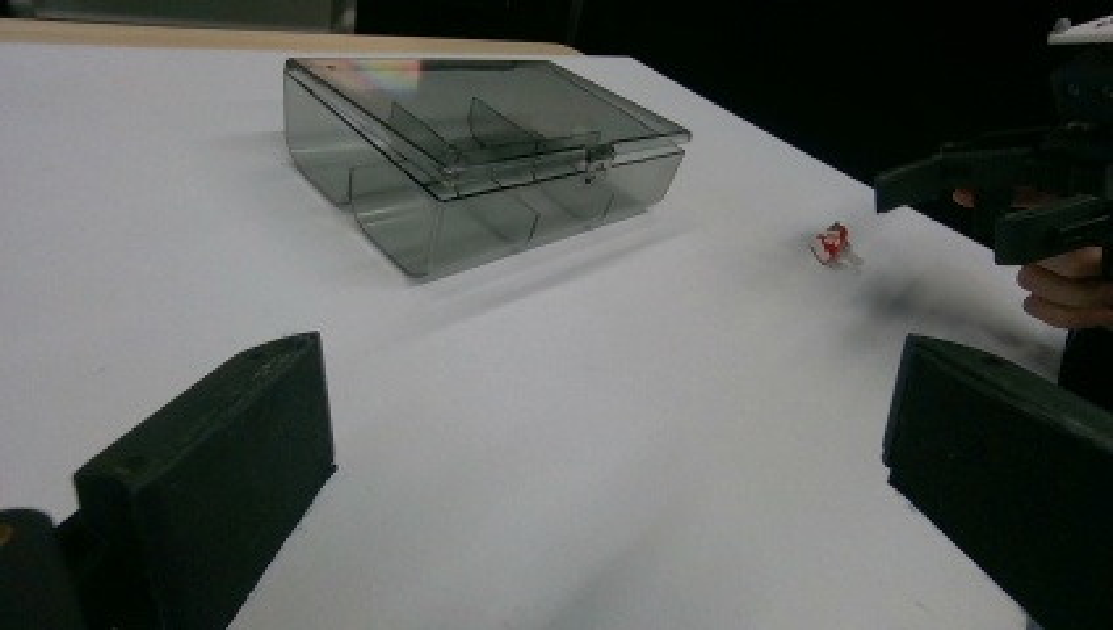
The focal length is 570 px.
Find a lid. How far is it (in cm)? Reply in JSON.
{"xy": [447, 111], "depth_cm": 34.5}
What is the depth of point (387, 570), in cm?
15.5
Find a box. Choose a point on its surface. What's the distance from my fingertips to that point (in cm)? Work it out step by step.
Where the fingertips would meet: at (605, 353), depth ≈ 11.4 cm
Box: at (484, 156), depth ≈ 23.1 cm
Ahead = object depth - fingertip depth = 23.1 - 11.4 = 11.7 cm
Right of the fingertips ≈ -3.9 cm
Down from the fingertips ≈ -7.2 cm
Straight-line distance = √(ahead² + right² + down²) = √(11.7² + (-3.9)² + (-7.2)²) = 14.3 cm
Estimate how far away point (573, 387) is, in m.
0.23
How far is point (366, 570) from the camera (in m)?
0.15
